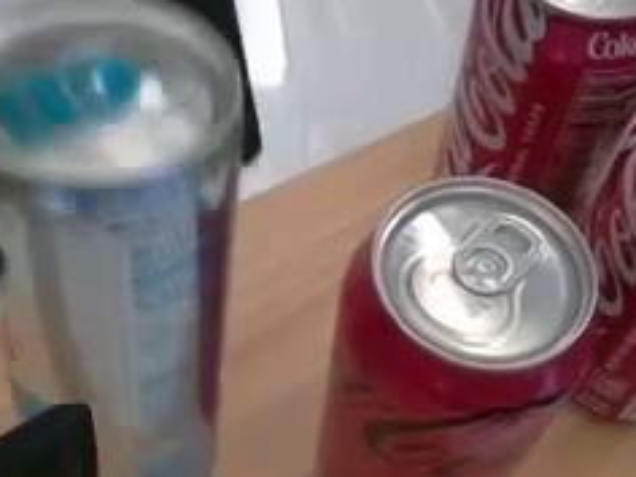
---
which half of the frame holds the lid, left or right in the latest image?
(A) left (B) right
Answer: B
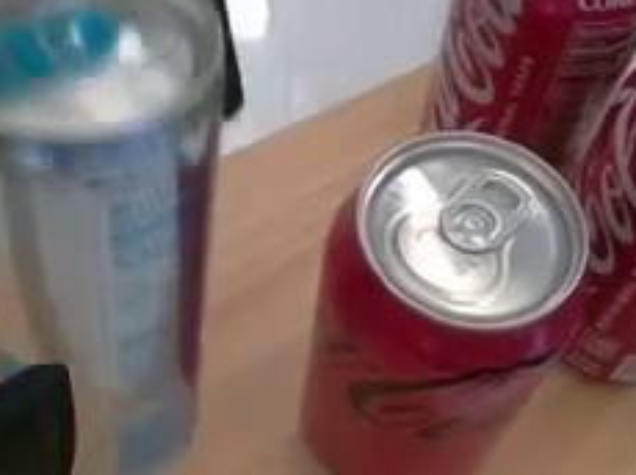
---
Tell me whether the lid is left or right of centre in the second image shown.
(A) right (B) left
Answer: A
